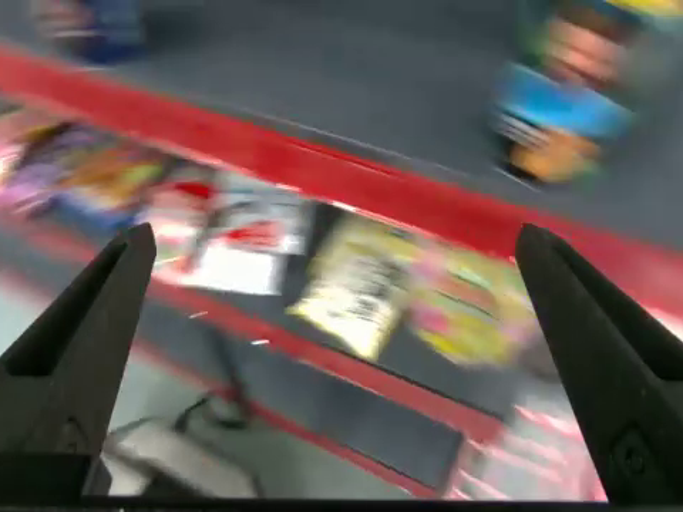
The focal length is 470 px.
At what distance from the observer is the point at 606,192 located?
27.9cm

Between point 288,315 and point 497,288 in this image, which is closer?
point 497,288

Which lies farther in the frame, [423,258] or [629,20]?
[423,258]

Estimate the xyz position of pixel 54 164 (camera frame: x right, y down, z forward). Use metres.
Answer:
(-0.553, -0.177, 0.843)

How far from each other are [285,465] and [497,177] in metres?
0.972

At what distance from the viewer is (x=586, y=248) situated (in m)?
0.274

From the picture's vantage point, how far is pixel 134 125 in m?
0.348

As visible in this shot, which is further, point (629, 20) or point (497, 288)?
point (497, 288)

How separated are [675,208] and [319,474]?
0.975 m

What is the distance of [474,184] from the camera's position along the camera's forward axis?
0.928 ft

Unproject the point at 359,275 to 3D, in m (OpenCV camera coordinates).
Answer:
(0.024, 0.029, 0.715)

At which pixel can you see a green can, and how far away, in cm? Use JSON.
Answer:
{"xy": [564, 98], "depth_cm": 23.0}

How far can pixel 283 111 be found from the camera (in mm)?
319

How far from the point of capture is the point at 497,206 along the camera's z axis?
0.922 ft

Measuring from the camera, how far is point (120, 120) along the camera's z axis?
1.151ft

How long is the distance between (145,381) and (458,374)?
33.23 inches

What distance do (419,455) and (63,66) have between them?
3.098ft

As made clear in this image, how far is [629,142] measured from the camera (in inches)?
11.86
